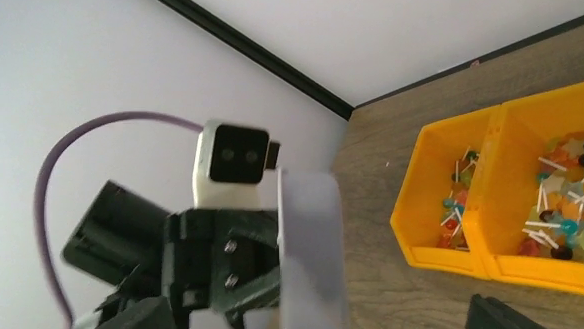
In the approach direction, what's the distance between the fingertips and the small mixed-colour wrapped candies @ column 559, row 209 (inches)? 10.4 in.
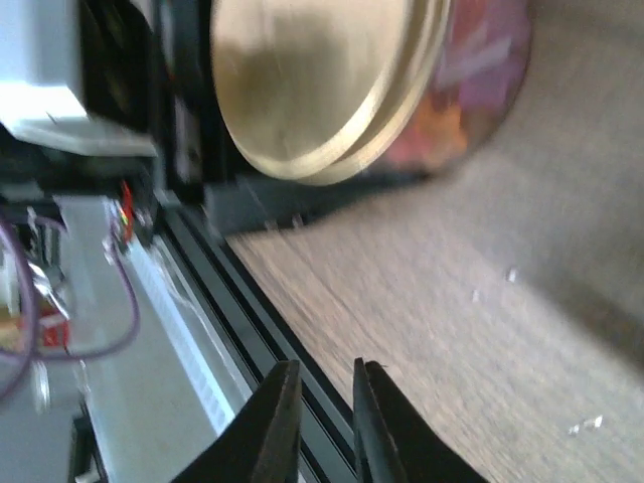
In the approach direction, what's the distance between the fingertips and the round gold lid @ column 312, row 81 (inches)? 1.8 in.
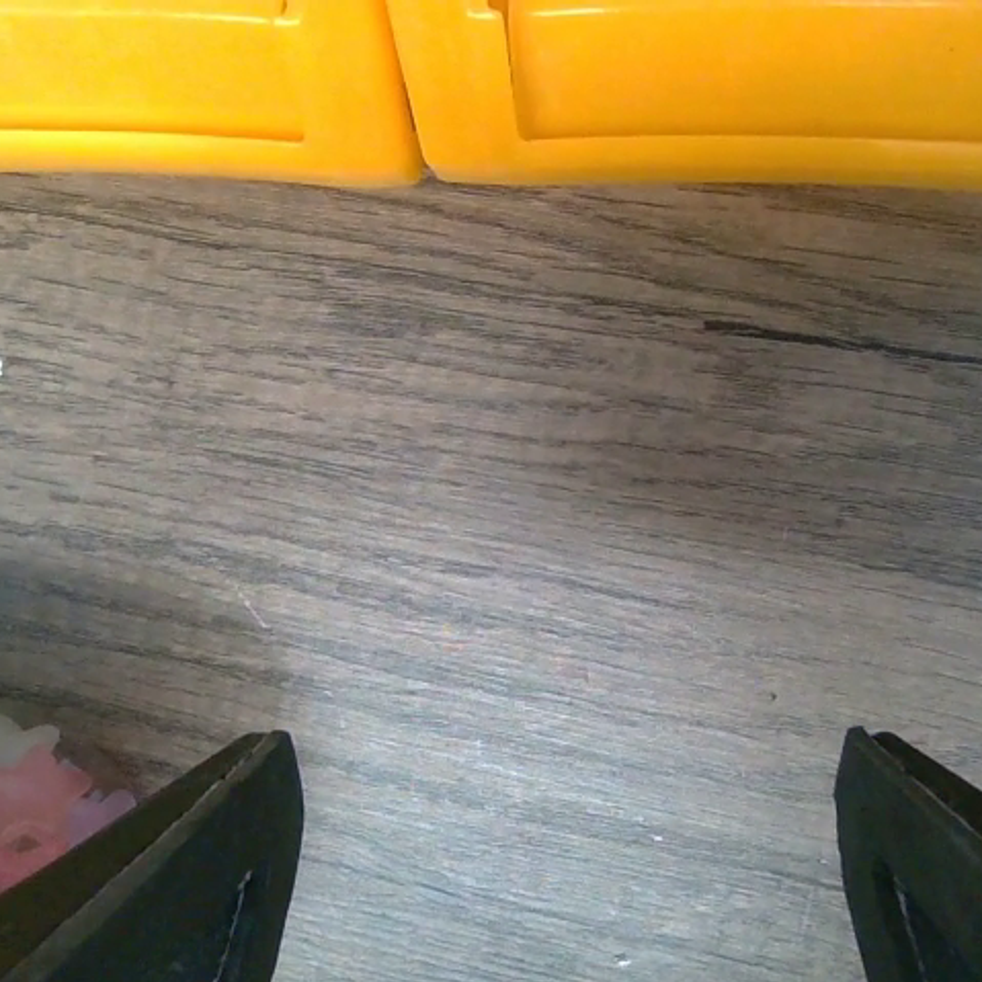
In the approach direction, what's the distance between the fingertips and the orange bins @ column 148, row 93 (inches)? 2.4 in.
